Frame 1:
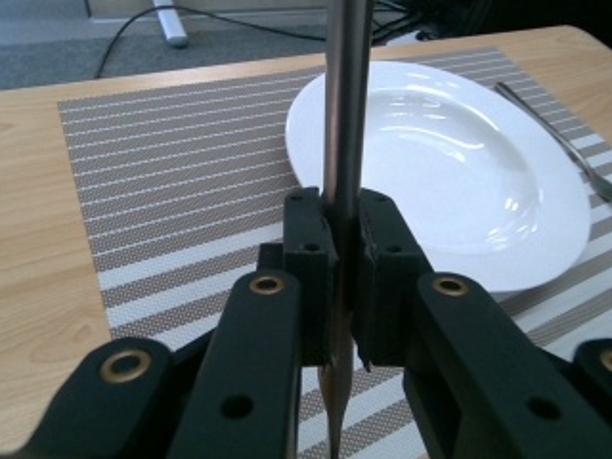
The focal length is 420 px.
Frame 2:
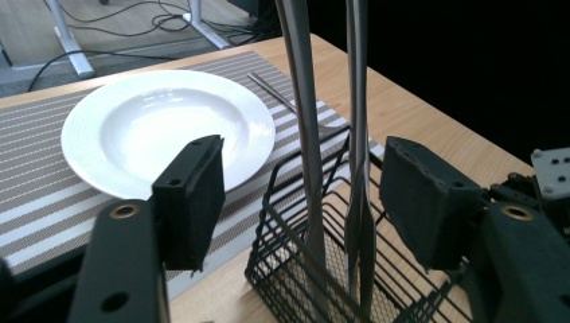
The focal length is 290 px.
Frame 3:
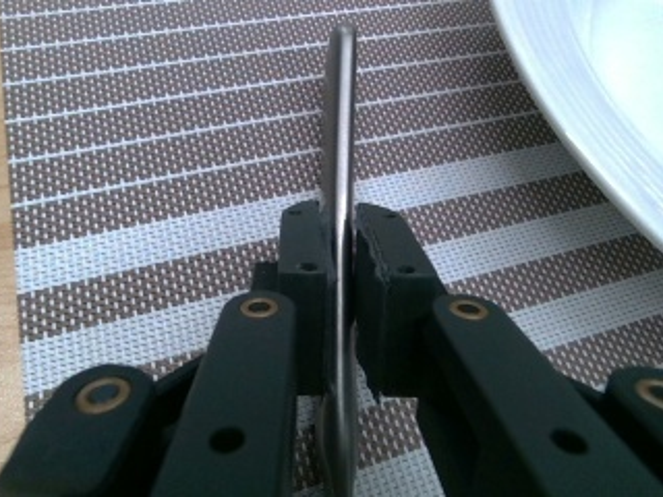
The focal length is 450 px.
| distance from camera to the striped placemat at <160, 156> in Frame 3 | 11.8 centimetres. |
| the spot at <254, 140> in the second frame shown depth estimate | 32.1 centimetres. |
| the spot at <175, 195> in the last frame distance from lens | 11.4 centimetres. |
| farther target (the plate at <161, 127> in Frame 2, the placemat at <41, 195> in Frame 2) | The plate. |
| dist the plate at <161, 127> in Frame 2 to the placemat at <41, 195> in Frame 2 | 13.2 centimetres. |
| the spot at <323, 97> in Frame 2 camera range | 46.2 centimetres. |
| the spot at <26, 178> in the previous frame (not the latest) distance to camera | 27.5 centimetres. |
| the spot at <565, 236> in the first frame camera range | 25.8 centimetres. |
